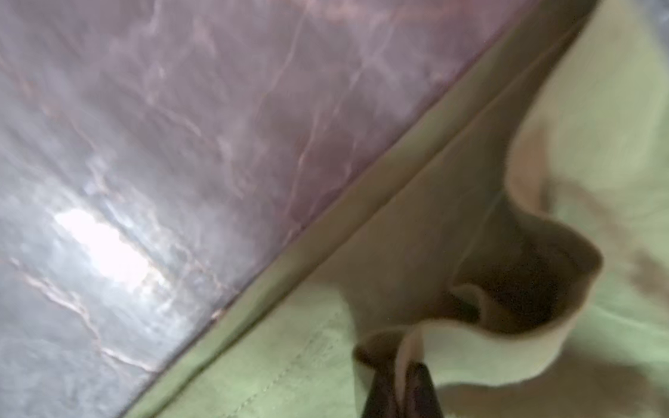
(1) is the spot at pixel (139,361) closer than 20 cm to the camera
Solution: yes
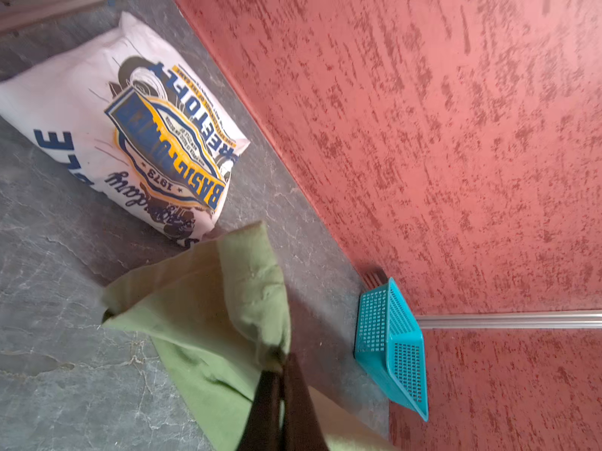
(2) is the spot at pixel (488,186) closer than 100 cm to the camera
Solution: yes
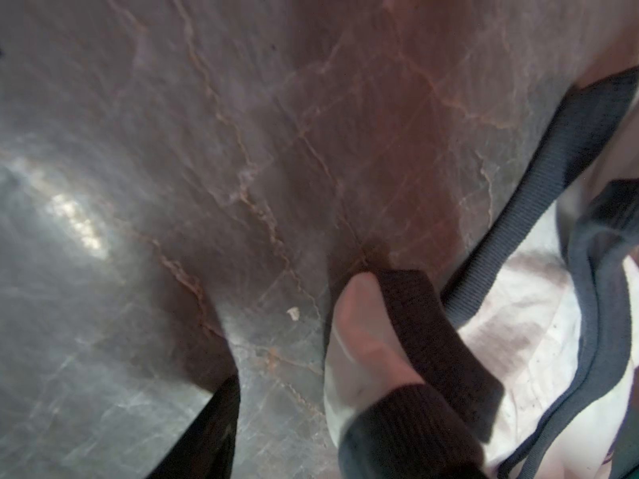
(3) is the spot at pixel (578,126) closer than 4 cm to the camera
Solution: no
